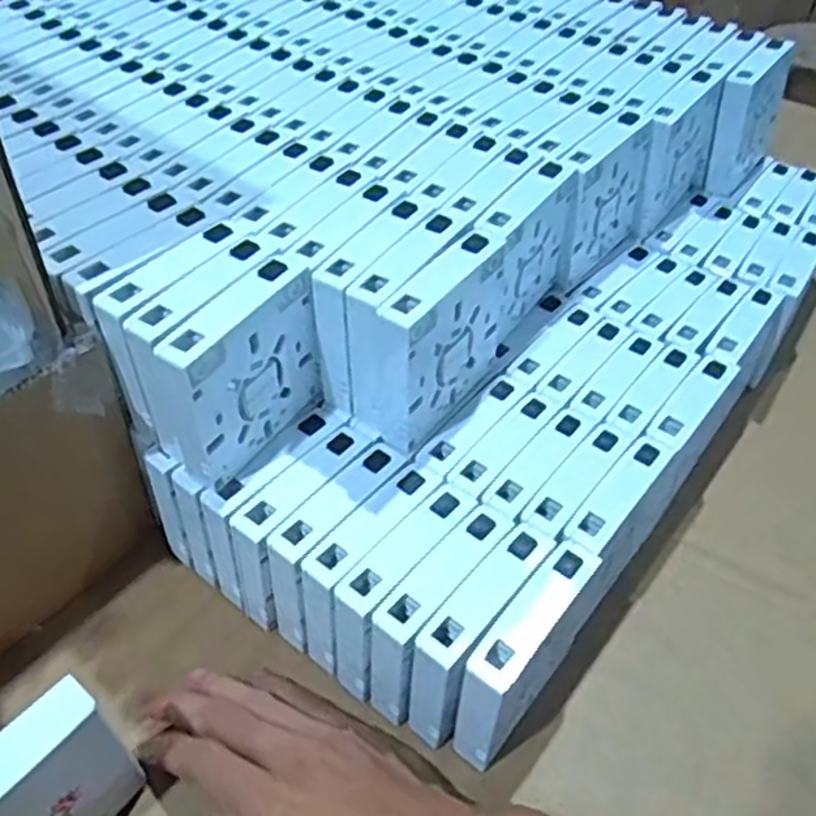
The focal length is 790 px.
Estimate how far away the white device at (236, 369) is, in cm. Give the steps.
Edge pixels: (154, 403), (310, 276)
Actual size ≈ 9.8 cm
Size in the image = √((310 − 154)² + (403 − 276)²) = 201 px
Distance = focal length × actual size ÷ size in the image = 790 × 9.8 ÷ 201 = 38.5 cm
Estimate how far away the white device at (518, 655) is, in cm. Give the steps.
Edge pixels: (591, 552), (454, 749)
Actual size ≈ 11.6 cm
Size in the image = √((591 − 454)² + (749 − 552)²) = 240 px
Distance = focal length × actual size ÷ size in the image = 790 × 11.6 ÷ 240 = 38.2 cm
